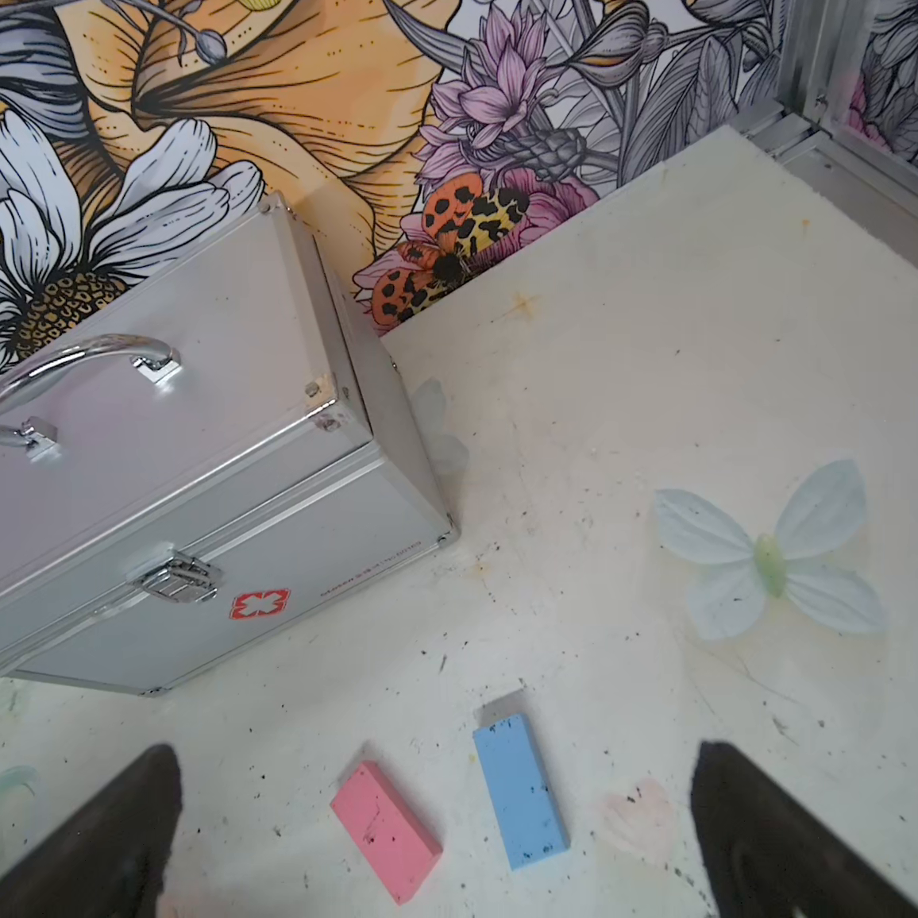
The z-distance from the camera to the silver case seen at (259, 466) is 9.3 inches.
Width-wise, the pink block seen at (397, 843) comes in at 1.3 inches.
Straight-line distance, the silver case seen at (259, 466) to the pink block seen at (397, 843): 7.7 inches.
